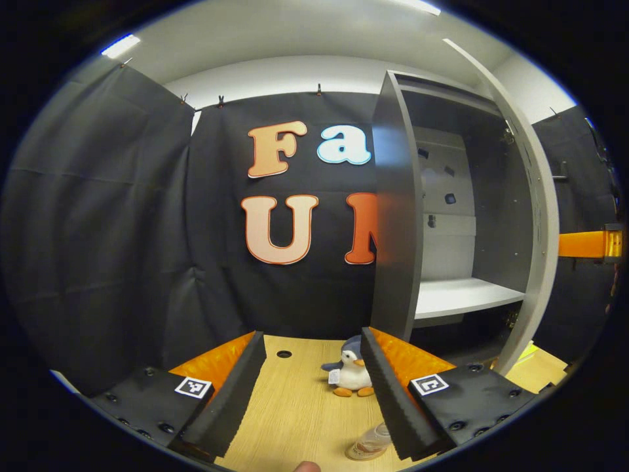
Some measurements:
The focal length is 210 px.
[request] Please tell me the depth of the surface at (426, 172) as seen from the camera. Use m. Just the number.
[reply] 0.635
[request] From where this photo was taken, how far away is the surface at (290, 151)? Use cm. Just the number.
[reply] 86.3
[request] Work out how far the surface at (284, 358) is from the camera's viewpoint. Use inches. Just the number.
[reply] 25.2
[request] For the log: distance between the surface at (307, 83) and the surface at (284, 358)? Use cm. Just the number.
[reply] 152.6
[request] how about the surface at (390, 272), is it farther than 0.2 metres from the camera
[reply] yes
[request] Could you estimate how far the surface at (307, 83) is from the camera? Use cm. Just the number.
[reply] 89.9
